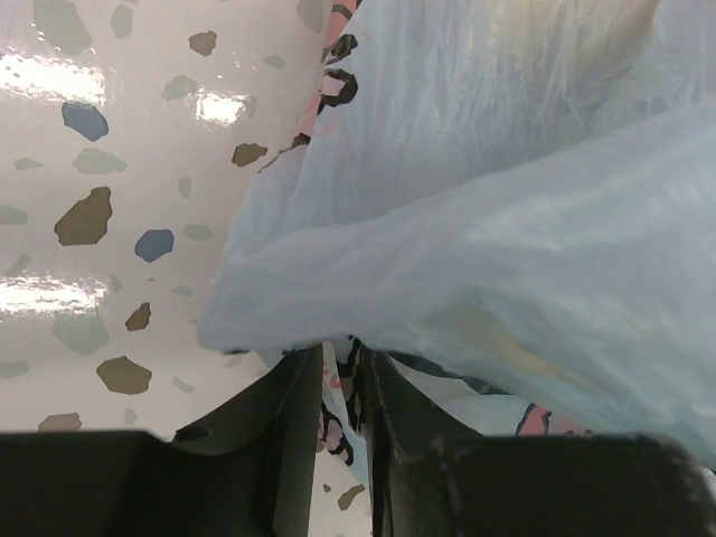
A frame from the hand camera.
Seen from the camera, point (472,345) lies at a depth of 167 mm.
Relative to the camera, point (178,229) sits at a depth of 179 mm.
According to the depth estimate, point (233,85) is 176 mm from the camera.
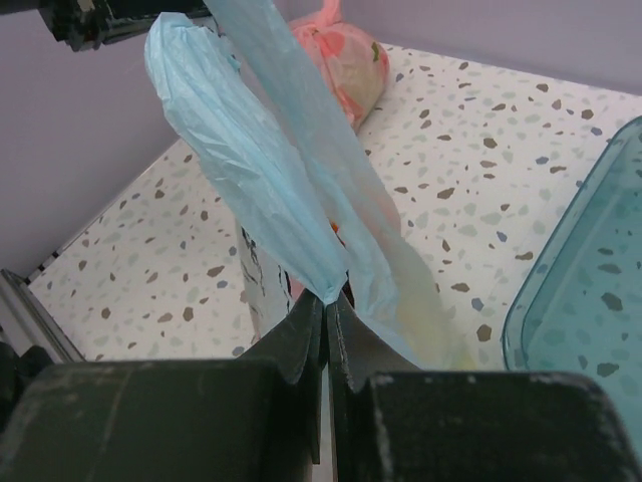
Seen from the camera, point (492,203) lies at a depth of 486 mm.
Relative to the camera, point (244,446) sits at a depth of 31 mm.
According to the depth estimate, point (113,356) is 512 mm from the camera.
